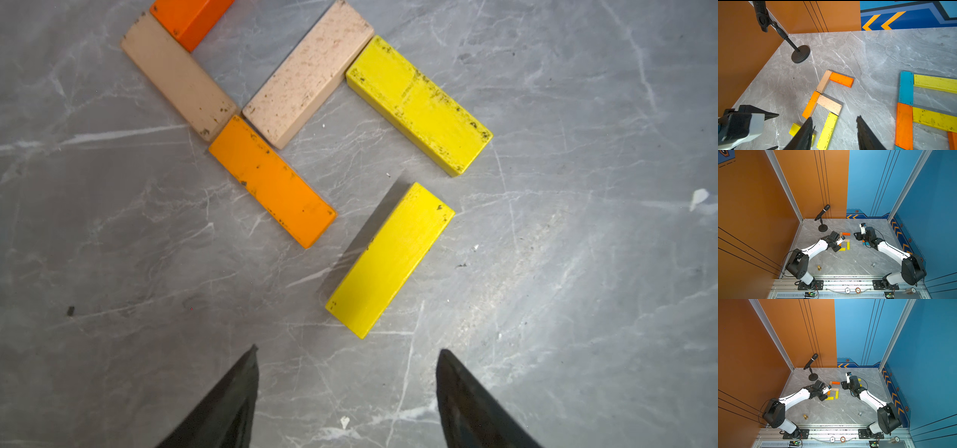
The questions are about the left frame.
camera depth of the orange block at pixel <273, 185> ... 15 cm.
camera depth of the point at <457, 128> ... 15 cm.
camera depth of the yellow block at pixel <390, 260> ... 15 cm.
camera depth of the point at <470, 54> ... 16 cm.
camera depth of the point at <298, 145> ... 17 cm.
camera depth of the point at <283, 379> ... 17 cm.
